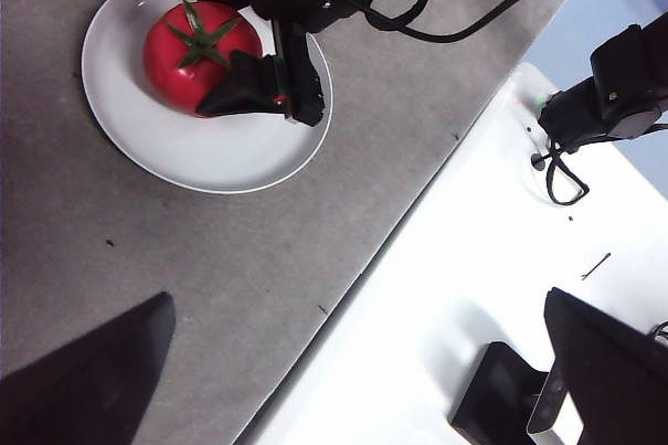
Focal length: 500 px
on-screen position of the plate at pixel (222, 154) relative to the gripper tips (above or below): above
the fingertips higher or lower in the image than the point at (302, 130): lower
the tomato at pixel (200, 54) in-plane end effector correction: 4 in left, then 1 in up
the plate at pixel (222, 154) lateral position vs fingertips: 4 in left
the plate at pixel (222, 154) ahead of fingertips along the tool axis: 10 in
